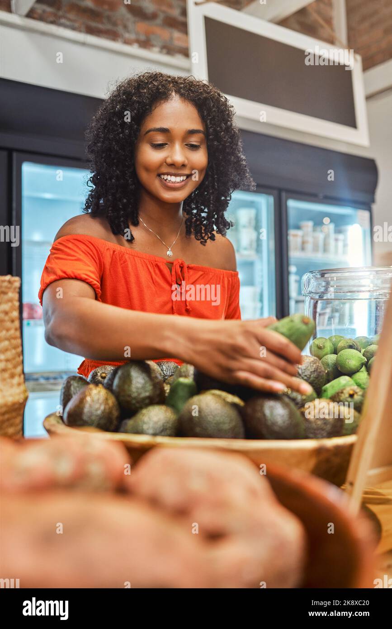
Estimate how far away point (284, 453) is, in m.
0.539
